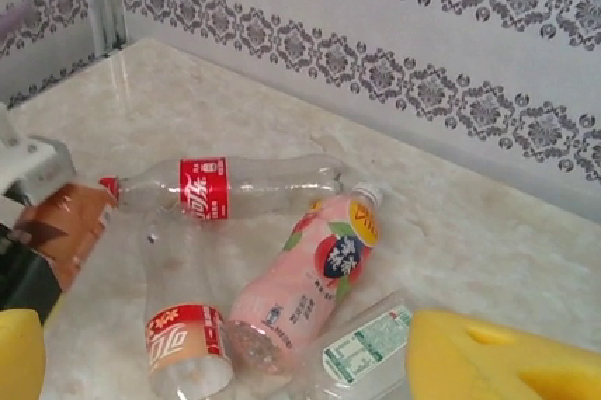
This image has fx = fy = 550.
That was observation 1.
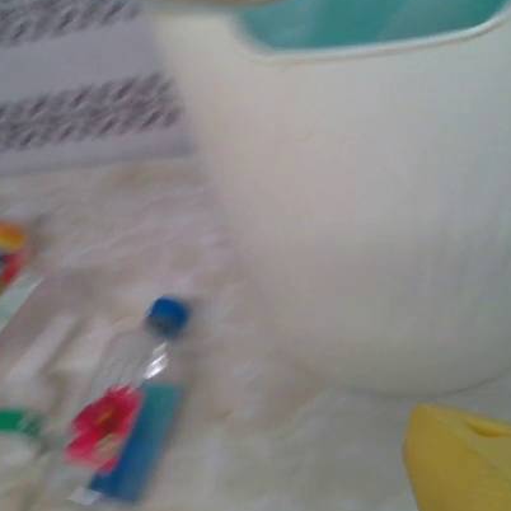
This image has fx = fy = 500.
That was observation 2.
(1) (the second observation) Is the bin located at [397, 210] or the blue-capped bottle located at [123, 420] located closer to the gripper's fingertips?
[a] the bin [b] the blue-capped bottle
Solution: [a]
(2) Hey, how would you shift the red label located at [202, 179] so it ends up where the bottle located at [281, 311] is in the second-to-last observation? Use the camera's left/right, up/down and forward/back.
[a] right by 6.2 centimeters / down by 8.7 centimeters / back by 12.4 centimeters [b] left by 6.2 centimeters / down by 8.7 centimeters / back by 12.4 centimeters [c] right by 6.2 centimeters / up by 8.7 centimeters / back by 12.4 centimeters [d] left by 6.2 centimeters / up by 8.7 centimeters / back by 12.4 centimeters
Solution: [a]
